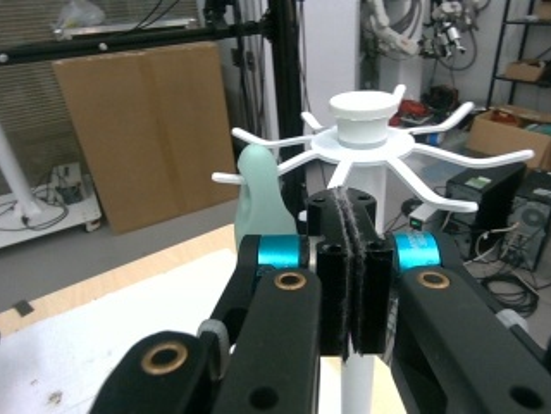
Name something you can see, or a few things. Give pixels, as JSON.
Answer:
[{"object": "hook crown", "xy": [365, 130]}]

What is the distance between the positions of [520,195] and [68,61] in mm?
1964

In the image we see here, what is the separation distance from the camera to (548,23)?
2.234 m

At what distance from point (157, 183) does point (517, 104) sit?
2.667 m

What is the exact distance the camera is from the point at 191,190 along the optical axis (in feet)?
7.161

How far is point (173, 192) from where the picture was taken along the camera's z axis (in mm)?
2134

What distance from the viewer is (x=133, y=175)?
6.573 feet

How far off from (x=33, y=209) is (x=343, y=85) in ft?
6.536

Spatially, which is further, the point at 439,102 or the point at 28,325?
the point at 439,102

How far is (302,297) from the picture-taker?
6.5 centimetres

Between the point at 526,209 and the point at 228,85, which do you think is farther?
the point at 228,85

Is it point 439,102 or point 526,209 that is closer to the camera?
point 526,209

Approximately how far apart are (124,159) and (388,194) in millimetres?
1494

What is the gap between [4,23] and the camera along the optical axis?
209.2cm

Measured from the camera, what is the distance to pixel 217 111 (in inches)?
80.56

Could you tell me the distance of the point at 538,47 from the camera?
2513 millimetres

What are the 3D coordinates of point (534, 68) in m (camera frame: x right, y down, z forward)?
(1.735, -0.929, 2.376)

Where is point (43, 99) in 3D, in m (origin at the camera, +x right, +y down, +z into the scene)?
(-1.396, -0.651, 2.340)
